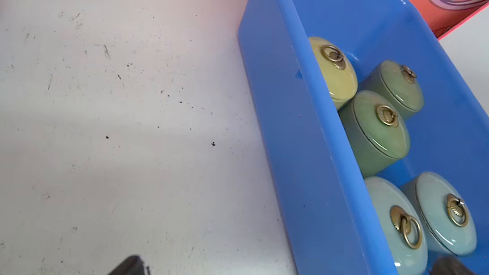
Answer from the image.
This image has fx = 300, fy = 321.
Would a gripper entering from the right border of the photo reach the tea canister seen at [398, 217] sooner than one entering from the left border?
Answer: Yes
If the gripper was sweeping leftward in the camera view to line up with the tea canister and stopped now, which describes its error, stopped short or overshot?
Answer: Overshot
